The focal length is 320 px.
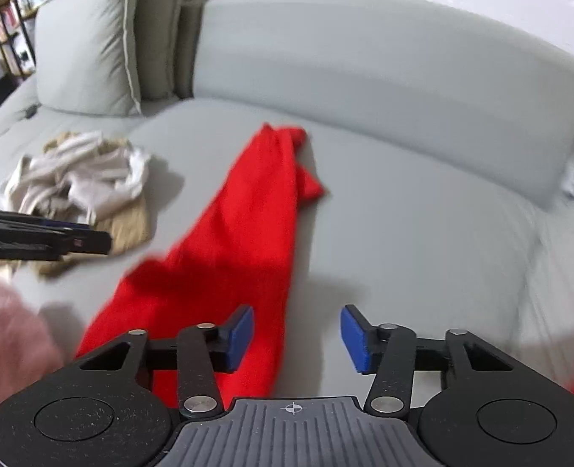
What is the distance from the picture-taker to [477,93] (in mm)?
389

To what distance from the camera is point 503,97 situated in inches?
14.44

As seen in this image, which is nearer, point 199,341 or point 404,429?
point 404,429

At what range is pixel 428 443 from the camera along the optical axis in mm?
44

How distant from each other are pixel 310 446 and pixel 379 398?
0.84 inches

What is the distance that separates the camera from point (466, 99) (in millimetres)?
405

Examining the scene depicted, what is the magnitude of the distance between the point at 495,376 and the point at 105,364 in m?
0.104

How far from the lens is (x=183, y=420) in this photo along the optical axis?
5.4 cm

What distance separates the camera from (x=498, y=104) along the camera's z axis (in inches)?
14.80

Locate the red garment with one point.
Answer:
[248, 228]

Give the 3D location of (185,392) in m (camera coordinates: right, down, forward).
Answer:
(-0.023, 0.036, 0.062)

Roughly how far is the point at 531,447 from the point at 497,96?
50.8cm

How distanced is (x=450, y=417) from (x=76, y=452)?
0.244ft

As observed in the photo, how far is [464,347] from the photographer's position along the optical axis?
0.078 metres

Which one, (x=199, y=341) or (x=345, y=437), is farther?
(x=199, y=341)

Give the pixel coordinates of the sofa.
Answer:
(418, 236)

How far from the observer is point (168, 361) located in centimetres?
8.2

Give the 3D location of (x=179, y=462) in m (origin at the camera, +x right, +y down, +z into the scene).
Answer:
(-0.019, 0.039, 0.041)
